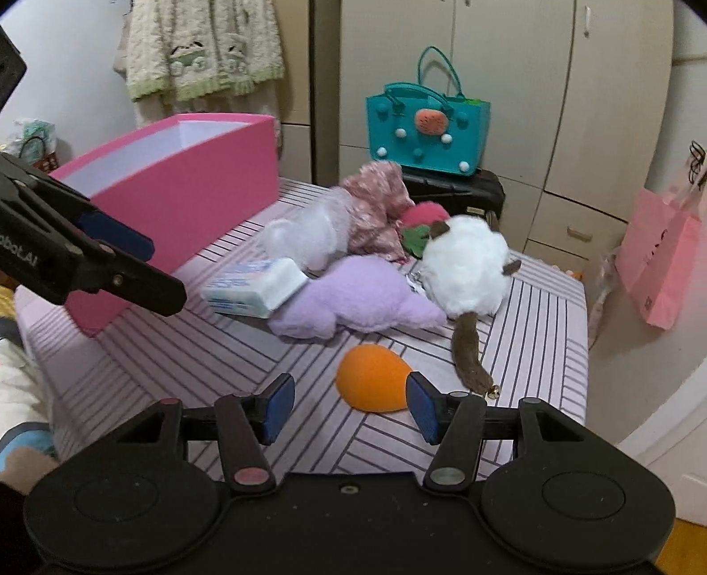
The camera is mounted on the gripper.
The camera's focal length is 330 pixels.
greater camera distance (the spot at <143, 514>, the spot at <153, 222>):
the spot at <153, 222>
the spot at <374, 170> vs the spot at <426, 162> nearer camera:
the spot at <374, 170>
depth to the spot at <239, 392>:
19.4 centimetres
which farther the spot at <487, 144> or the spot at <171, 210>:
the spot at <487, 144>
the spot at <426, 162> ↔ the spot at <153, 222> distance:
72.3 centimetres
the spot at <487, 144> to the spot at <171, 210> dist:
90.8 centimetres
